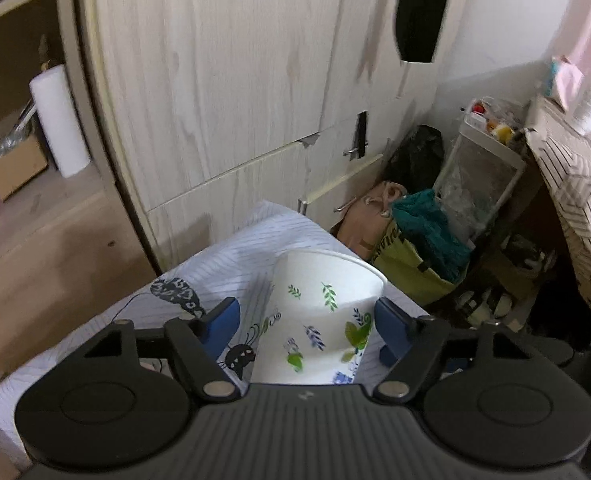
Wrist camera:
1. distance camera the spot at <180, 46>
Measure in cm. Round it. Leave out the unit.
28
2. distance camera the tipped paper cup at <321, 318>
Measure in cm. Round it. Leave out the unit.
14
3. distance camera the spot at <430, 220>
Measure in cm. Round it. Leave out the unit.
79
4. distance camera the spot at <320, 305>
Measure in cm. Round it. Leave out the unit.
14
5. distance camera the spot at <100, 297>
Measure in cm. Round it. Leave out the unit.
48
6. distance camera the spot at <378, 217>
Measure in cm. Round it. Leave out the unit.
95
